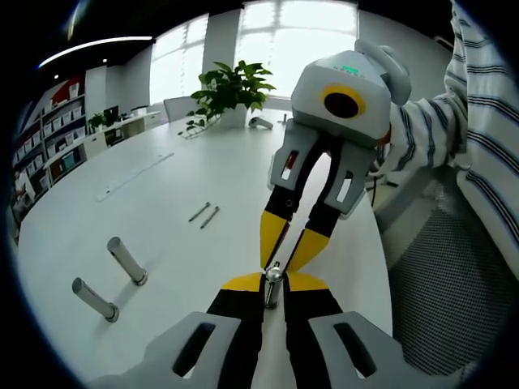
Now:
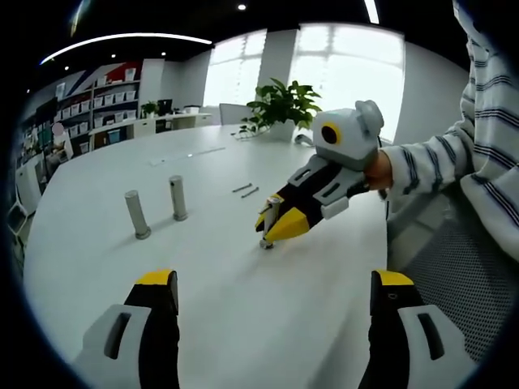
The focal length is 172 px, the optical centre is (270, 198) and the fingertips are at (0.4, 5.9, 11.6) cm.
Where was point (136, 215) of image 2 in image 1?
[93, 302]
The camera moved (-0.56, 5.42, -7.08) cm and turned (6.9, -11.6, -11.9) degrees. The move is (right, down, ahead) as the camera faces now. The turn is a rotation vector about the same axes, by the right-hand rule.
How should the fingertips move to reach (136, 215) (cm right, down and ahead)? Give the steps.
Same point in image 1: (93, 302)
Lens distortion: too large to triangulate
Estimated depth ≈ 16.8 cm
Right of the camera ≈ -17.1 cm
Down from the camera ≈ 2.2 cm
Offset = (right, down, depth) − fingertips = (-17.1, 2.2, 16.8) − (0.4, 5.9, 11.6) = (-17.5, -3.7, 5.2) cm
Between the fingers? no
